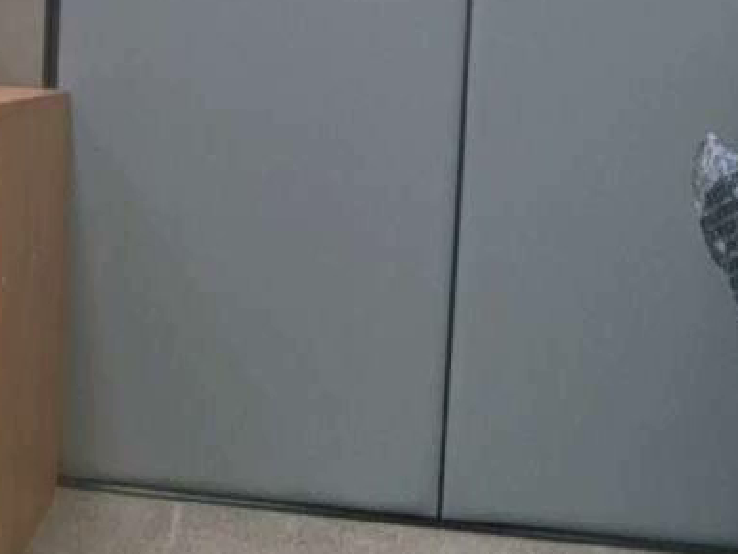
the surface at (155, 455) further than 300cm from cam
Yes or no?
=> No
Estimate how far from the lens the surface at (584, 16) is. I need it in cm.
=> It's 121.7cm away.
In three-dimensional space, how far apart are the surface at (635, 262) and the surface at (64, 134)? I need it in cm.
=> Best guess: 74.8cm.
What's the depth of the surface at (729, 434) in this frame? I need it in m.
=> 1.326m from the camera.
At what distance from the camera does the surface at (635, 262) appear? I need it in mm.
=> The surface at (635, 262) sits about 1277mm away.
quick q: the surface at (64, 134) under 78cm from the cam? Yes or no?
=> No
